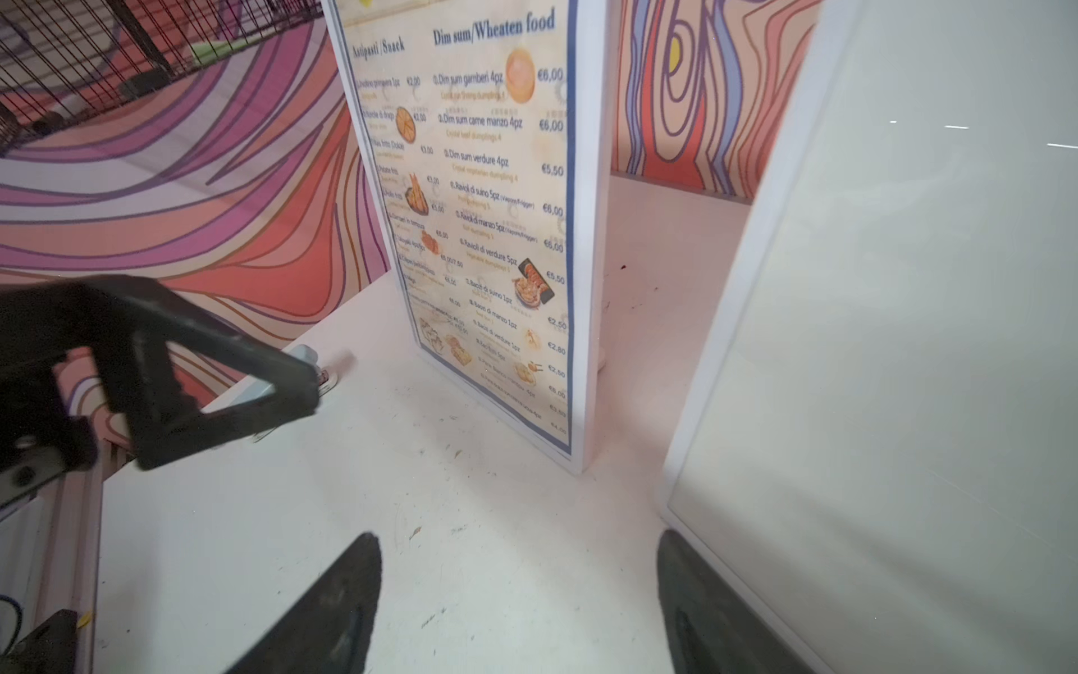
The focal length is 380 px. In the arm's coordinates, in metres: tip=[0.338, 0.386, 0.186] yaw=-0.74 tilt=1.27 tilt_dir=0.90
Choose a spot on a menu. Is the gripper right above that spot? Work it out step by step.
Menu: pixel (462, 68)
Going straight down, the gripper lands at: (590, 663)
Error right in the image: about -0.020 m
Error up in the image: about 0.208 m
Image right, in the arm's axes = (cos(yaw), sin(yaw)) = (cos(-0.74), sin(-0.74)) = (0.738, -0.674)
Image up, in the arm's axes = (-sin(yaw), cos(yaw)) = (0.674, 0.738)
Move = error right * image right + error up * image up = -0.020 * (0.738, -0.674) + 0.208 * (0.674, 0.738) = (0.125, 0.167) m
Target = tip + move = (0.338, 0.386) + (0.125, 0.167) = (0.463, 0.553) m
Length of the move = sqrt(0.125^2 + 0.167^2) = 0.209 m
Lined up (within 0.02 m)? 0.209 >= 0.02, so no
